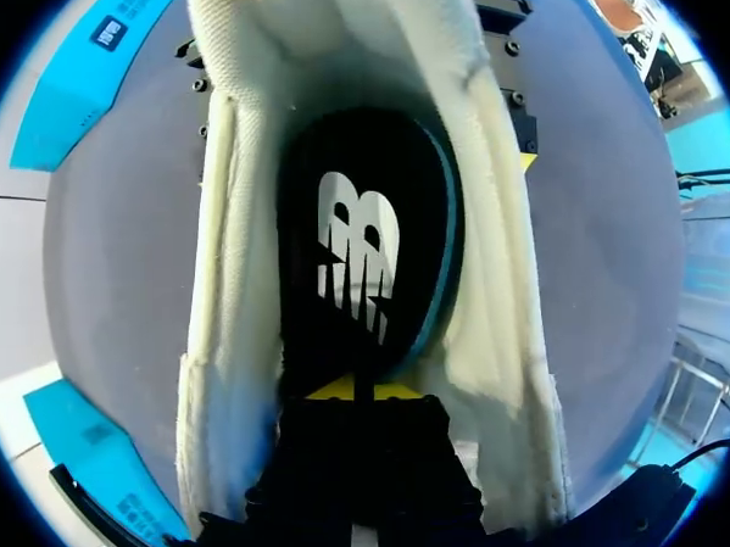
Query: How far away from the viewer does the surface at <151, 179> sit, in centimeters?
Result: 13.9 cm
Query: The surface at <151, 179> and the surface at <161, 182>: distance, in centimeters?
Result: 1.5 cm
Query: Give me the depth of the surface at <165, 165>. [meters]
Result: 0.137 m
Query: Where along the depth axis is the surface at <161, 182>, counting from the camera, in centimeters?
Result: 13.8 cm
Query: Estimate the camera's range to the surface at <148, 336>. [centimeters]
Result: 14.9 cm
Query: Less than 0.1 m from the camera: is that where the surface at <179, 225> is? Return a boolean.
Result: false
